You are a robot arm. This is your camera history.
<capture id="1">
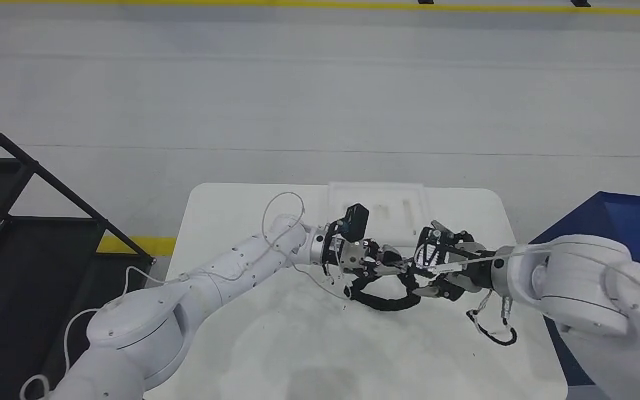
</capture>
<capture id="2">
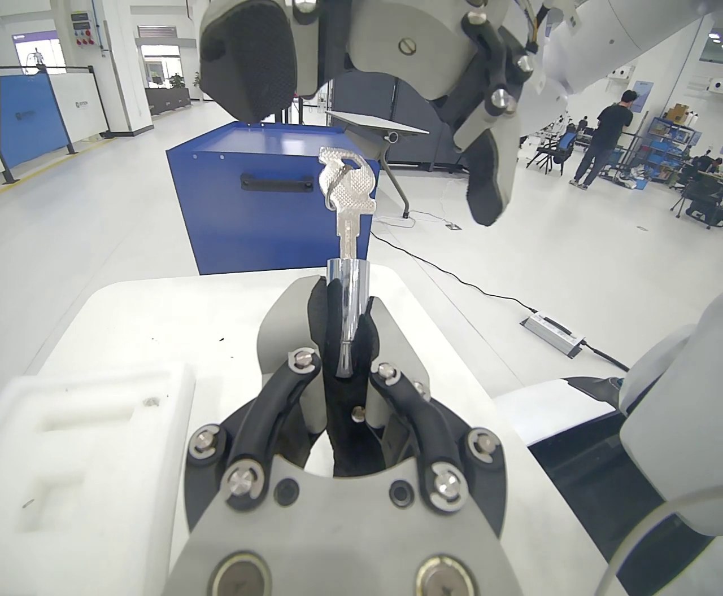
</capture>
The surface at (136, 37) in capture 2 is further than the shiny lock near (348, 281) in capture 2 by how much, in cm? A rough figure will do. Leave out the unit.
445
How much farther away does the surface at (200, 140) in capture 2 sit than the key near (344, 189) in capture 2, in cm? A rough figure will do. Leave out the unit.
47
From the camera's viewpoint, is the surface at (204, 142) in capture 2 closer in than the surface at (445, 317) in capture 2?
yes
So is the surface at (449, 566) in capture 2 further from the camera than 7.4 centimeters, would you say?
no
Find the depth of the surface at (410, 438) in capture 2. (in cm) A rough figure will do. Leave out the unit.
7
